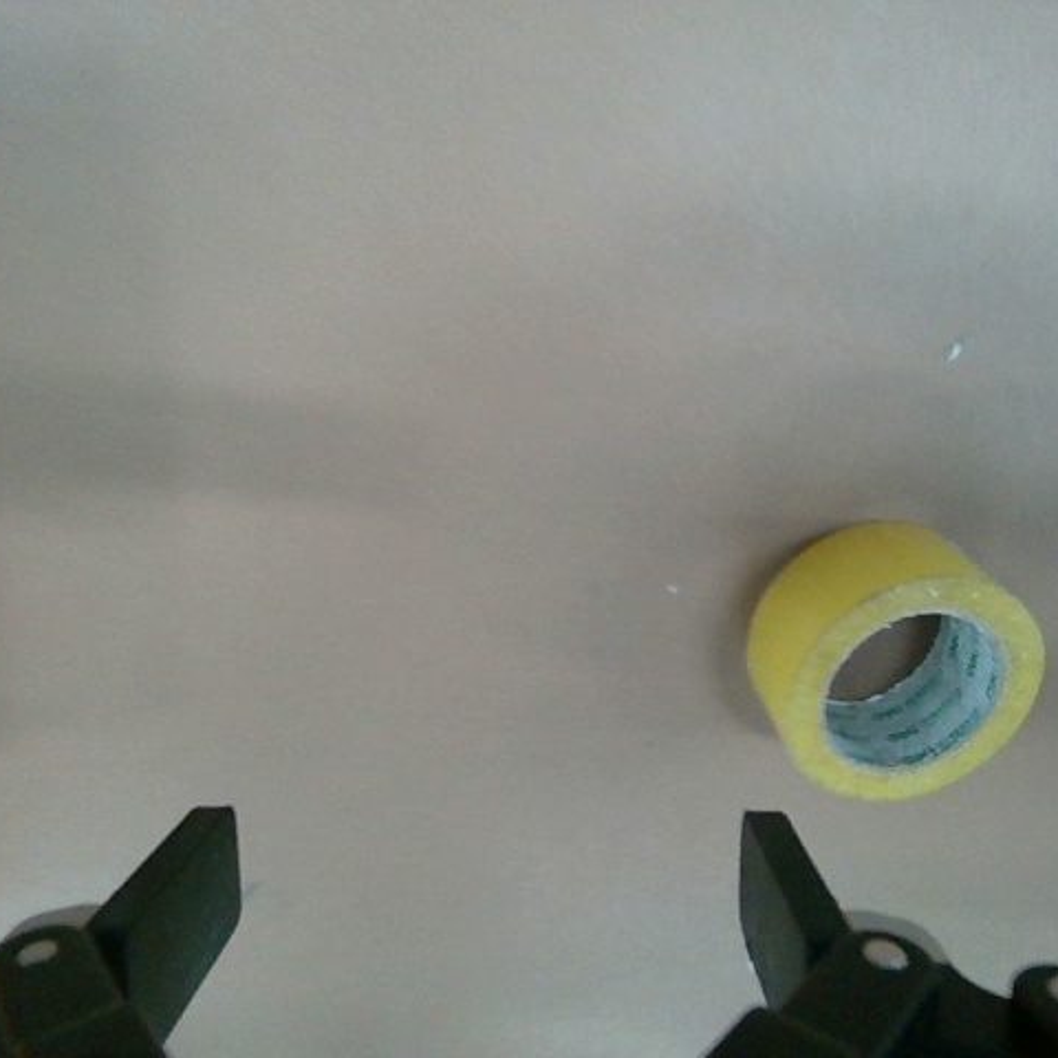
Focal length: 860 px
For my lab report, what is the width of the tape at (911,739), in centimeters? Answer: 12.0
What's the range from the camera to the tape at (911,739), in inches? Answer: 14.7
